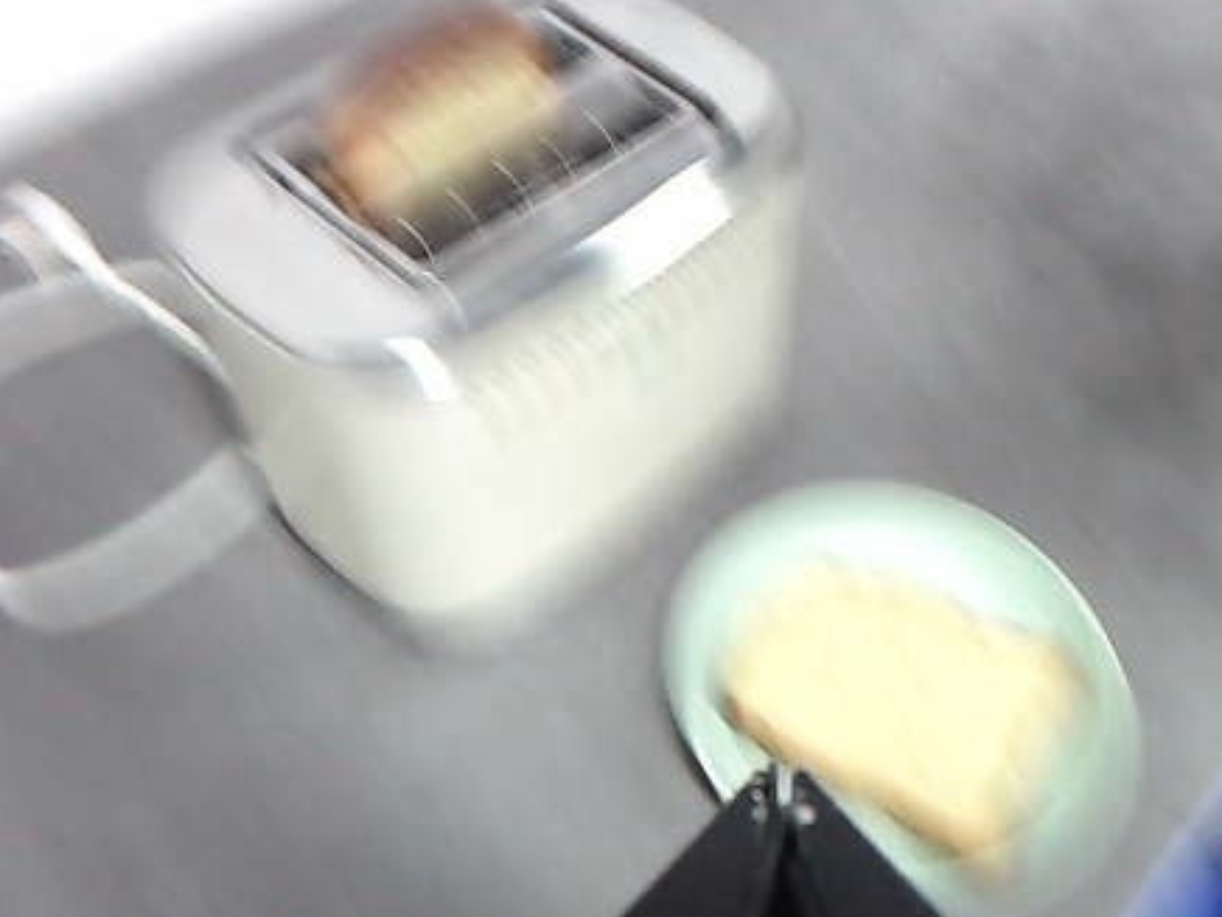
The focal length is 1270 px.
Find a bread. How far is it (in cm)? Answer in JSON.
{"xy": [923, 708], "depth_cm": 56.7}
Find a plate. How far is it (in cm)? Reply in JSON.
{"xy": [912, 534], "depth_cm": 63.0}
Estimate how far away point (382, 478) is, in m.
0.488
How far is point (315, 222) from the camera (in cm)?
47.8
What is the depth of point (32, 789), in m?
0.533
